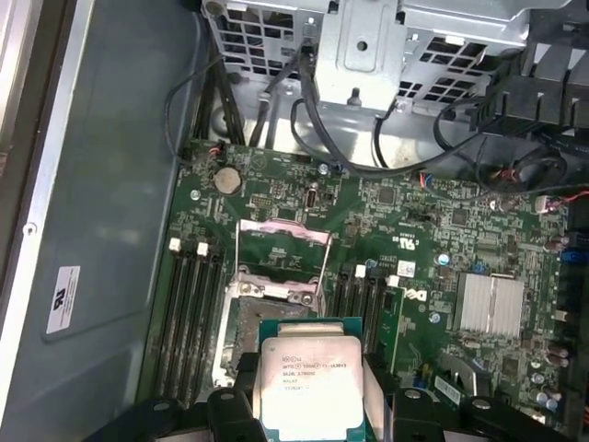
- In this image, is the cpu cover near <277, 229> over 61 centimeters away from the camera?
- No.
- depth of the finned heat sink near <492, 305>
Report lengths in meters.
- 0.264 meters.
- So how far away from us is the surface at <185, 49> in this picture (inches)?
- 10.4 inches.
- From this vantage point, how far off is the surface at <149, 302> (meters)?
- 0.270 meters.
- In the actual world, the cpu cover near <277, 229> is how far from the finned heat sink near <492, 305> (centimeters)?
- 16.8 centimeters.
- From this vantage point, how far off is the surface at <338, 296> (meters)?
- 0.271 meters.
